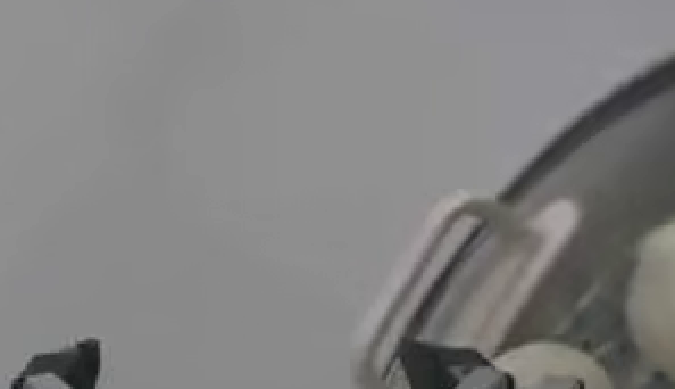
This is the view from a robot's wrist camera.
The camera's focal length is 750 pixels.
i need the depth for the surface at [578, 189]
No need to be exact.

That's 40 cm.

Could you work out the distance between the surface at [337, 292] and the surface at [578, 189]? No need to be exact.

Somewhere around 27 cm.

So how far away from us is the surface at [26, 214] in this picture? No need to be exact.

The depth is 57 cm.

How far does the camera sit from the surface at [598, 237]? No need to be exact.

40 cm or so.

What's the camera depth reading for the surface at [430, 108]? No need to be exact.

I'd estimate 64 cm.

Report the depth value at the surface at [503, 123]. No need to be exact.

About 66 cm.

